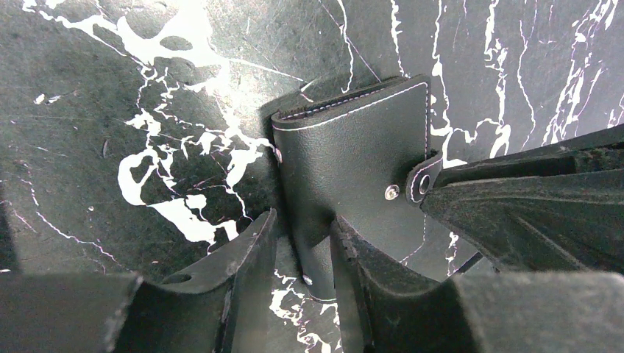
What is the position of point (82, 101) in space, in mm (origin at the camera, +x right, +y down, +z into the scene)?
(-70, -24, 98)

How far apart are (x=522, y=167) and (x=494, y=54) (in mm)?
89

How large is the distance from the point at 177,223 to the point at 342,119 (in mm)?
79

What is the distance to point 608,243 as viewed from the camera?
0.099 meters

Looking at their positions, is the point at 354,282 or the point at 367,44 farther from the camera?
the point at 367,44

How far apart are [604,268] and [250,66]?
0.452 ft

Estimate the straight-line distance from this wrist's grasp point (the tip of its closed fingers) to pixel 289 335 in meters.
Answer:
0.089

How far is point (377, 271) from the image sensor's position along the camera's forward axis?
0.080 metres

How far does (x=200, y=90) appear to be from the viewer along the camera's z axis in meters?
0.113

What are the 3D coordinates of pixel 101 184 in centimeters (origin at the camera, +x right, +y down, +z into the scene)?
(-7.1, 0.2, 11.0)

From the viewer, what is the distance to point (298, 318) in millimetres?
190

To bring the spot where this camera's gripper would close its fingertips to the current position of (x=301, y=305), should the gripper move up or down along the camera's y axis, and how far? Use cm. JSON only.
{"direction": "down", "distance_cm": 5.6}

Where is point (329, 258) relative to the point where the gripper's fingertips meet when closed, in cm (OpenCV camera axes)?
(1.4, 2.2, 1.0)

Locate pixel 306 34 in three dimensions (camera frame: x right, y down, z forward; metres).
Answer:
(0.000, -0.057, 0.124)

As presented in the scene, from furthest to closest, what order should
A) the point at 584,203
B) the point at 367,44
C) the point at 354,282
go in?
1. the point at 367,44
2. the point at 584,203
3. the point at 354,282

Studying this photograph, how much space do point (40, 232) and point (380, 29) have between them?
0.499 feet

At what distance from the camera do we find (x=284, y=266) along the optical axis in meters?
0.167

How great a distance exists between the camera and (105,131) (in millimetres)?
104

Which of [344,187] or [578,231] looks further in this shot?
[344,187]

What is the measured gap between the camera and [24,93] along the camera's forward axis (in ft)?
0.297

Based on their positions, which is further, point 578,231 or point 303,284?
point 303,284

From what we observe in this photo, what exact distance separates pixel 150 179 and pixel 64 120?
3.2 centimetres

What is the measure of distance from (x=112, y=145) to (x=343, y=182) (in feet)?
0.293

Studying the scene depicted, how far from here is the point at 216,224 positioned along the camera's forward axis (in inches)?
5.43

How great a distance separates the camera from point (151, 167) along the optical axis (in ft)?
0.379

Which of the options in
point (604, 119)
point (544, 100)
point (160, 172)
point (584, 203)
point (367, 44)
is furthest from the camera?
point (604, 119)

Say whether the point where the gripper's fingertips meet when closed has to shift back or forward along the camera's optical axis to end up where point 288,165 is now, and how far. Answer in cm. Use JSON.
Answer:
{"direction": "back", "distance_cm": 1.9}
